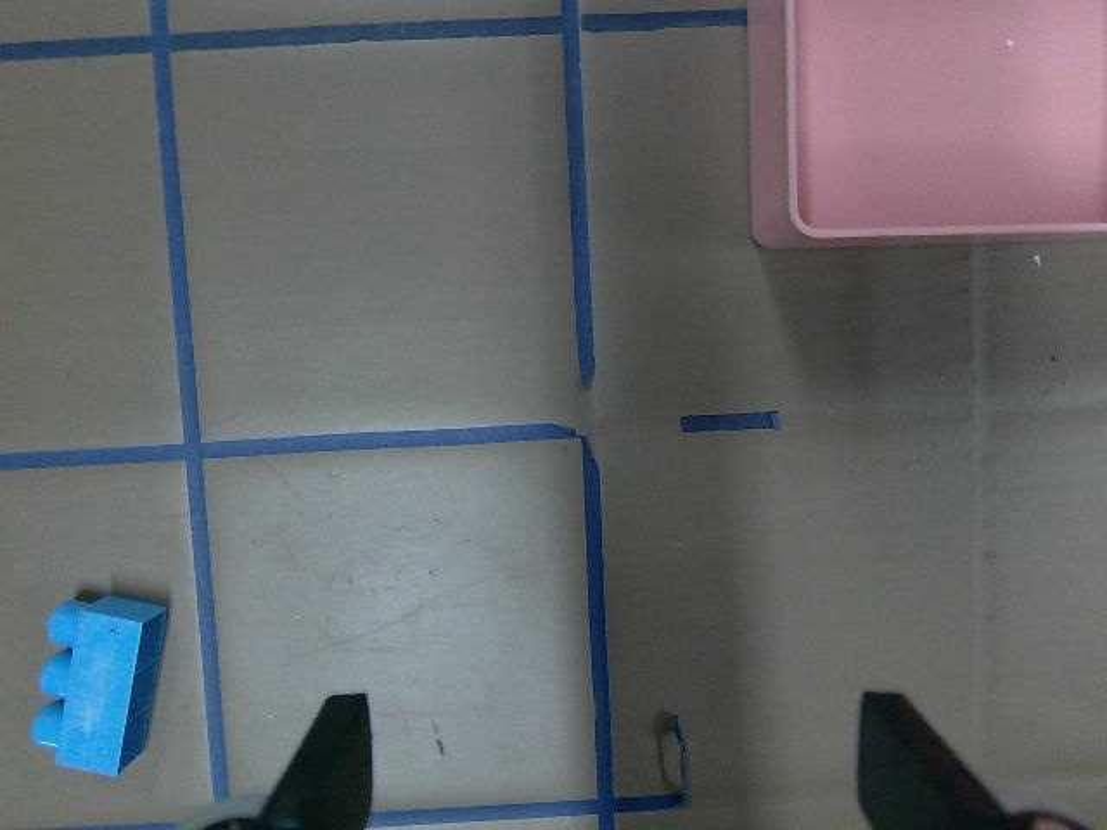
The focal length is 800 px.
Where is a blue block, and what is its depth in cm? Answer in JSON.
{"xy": [101, 678], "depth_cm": 46.3}
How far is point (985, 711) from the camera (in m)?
0.507
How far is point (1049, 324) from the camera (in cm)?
49.0
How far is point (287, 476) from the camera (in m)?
0.489
